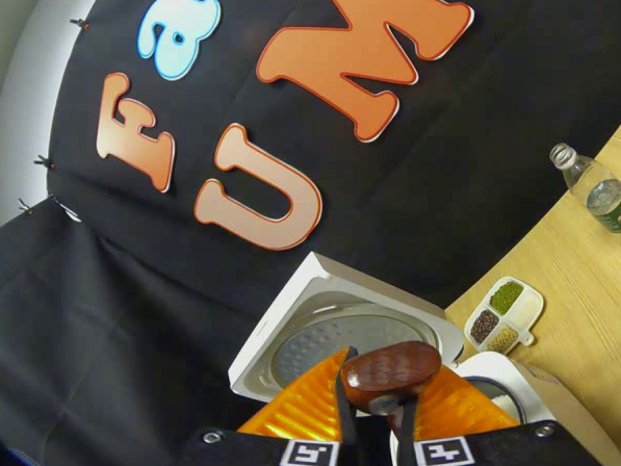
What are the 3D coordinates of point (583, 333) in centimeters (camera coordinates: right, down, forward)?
(37.3, 18.0, 33.7)

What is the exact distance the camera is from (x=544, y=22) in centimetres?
38.8

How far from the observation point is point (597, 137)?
1.568ft

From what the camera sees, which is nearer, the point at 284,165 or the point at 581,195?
the point at 581,195

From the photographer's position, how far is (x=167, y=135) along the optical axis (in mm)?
757

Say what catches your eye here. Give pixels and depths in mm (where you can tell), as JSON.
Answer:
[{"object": "open cooker", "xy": [546, 404], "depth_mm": 205}, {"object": "spoon", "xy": [390, 369], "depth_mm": 100}, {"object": "water bottle", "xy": [606, 197]}]

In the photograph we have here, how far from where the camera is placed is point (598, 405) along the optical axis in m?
0.24

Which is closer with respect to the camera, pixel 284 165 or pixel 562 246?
pixel 562 246

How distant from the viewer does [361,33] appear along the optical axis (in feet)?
1.68

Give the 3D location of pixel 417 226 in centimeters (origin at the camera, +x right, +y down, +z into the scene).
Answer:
(23.7, -1.5, 71.5)

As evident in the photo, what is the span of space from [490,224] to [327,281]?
54.9cm

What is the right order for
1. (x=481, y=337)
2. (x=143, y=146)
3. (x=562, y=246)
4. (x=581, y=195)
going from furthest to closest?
(x=143, y=146) > (x=481, y=337) > (x=562, y=246) > (x=581, y=195)

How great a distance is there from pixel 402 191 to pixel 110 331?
2.887ft

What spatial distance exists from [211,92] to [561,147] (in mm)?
685

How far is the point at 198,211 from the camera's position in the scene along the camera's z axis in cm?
86.0

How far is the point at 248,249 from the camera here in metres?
0.88

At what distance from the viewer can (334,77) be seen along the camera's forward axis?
57.6 cm

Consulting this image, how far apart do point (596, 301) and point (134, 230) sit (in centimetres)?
116.5
